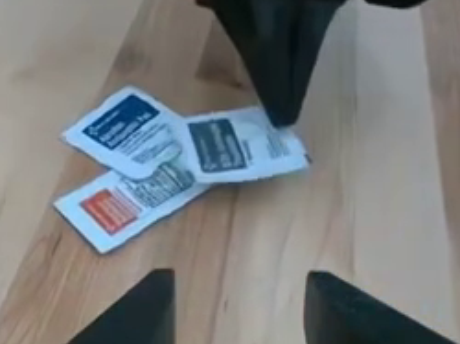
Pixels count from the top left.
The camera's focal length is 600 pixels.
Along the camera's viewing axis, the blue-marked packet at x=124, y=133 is 28 centimeters out.
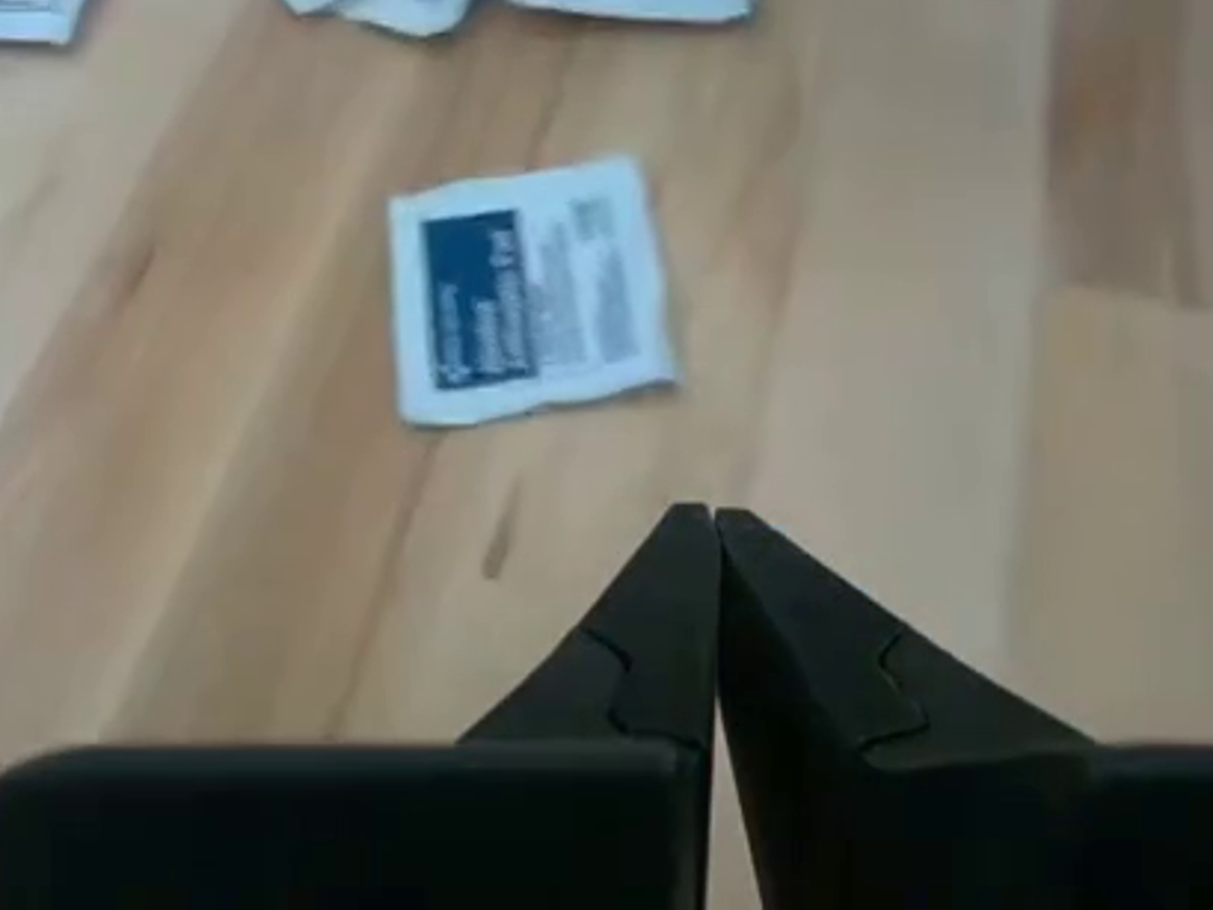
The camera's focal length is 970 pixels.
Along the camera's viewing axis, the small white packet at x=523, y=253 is 18 centimeters out.
